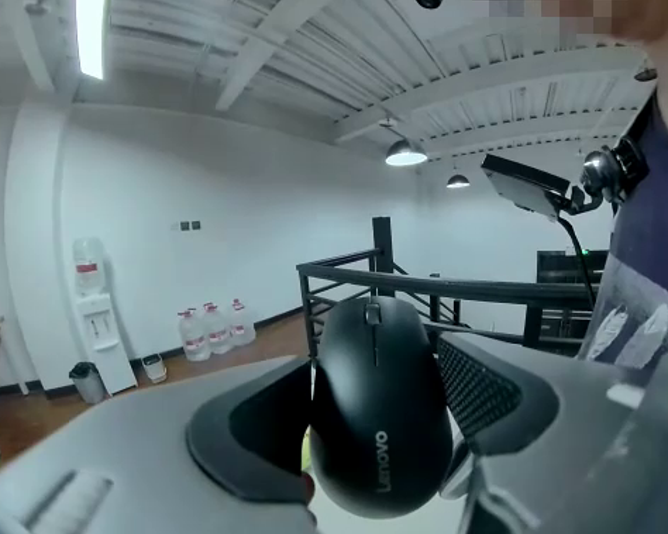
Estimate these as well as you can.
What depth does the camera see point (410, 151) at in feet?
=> roughly 6.5 ft
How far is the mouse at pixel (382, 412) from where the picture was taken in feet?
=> roughly 0.3 ft
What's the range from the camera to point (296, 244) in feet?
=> roughly 9.7 ft
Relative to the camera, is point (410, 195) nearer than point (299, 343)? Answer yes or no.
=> no
